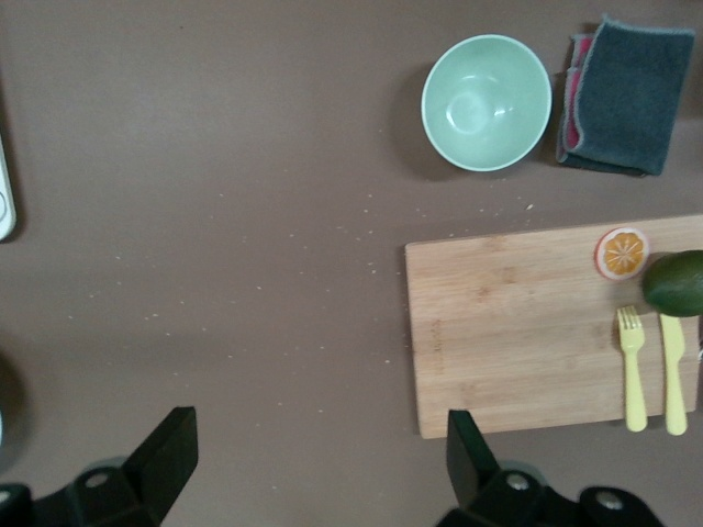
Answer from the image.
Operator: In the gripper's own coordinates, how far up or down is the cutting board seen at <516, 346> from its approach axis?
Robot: Down: 6.9 cm
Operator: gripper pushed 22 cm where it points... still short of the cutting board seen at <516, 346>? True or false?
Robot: True
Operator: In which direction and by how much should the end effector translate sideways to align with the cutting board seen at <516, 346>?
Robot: Right: 19.9 cm
